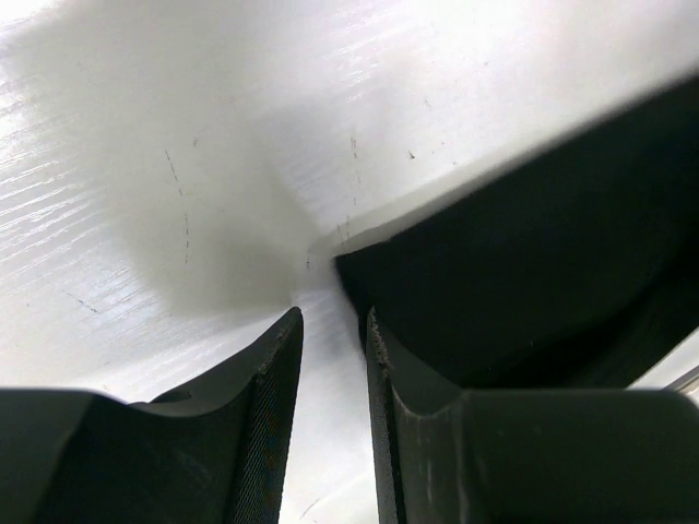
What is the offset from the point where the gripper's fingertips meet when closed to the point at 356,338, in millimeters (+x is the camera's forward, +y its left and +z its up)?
(27, -9, -13)

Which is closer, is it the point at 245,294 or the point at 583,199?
the point at 245,294

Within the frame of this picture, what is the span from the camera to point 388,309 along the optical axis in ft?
0.565

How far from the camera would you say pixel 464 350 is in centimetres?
19.6

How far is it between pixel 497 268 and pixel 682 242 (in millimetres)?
113

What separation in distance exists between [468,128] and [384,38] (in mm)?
43

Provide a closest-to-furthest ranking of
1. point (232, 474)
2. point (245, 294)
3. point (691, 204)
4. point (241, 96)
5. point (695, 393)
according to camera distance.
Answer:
point (232, 474), point (241, 96), point (245, 294), point (691, 204), point (695, 393)

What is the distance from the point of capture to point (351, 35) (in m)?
0.117

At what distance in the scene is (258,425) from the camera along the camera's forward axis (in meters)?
0.078

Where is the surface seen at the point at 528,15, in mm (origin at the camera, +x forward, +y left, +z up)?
(135, -57, 80)

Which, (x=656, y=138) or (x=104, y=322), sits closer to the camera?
(x=104, y=322)

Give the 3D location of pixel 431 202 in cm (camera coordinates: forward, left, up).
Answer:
(15.6, -3.0, 2.3)

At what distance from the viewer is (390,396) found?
78 mm

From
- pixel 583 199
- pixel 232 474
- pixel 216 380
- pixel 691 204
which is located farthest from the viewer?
pixel 691 204

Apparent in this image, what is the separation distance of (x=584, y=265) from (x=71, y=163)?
204 mm

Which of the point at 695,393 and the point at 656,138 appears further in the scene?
the point at 695,393

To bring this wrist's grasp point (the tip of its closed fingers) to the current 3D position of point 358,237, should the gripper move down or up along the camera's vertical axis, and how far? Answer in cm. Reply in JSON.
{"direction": "up", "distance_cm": 2.7}

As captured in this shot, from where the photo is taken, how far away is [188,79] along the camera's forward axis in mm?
107

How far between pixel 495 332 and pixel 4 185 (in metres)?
0.185

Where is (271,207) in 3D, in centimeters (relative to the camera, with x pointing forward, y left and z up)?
(13.3, 2.4, 1.8)

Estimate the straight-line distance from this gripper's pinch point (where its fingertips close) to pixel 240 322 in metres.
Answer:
0.032

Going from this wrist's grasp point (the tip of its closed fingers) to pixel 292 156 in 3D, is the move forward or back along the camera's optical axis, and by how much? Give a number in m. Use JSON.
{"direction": "back", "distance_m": 0.021}

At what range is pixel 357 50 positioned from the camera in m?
0.120

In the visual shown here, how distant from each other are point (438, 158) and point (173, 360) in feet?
0.377

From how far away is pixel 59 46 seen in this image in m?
0.094

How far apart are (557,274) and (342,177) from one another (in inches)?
4.67

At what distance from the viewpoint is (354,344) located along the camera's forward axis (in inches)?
6.99
